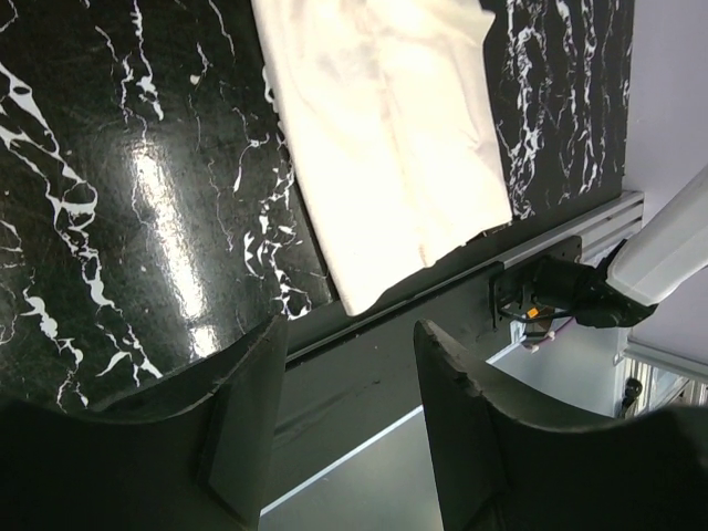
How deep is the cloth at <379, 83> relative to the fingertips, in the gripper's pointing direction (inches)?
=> 11.1in
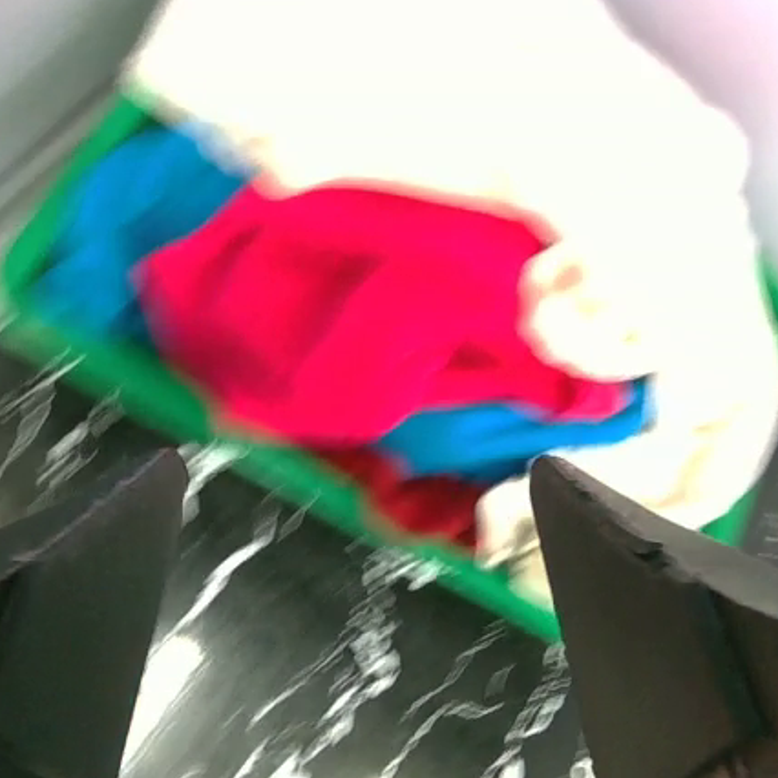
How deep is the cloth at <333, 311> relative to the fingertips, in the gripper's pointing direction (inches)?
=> 4.3in
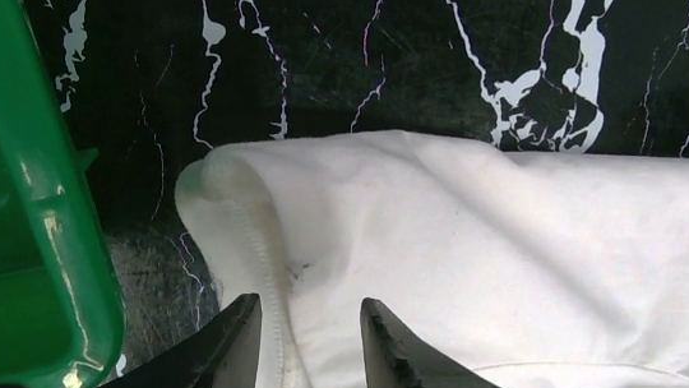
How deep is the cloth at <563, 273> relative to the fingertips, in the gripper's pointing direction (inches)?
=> 1.8in
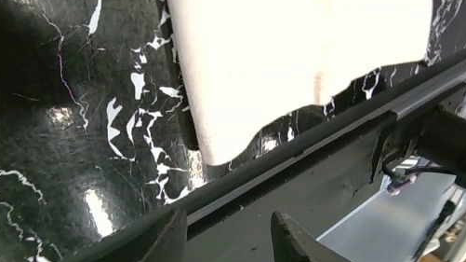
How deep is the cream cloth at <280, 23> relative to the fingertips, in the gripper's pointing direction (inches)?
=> 4.6in
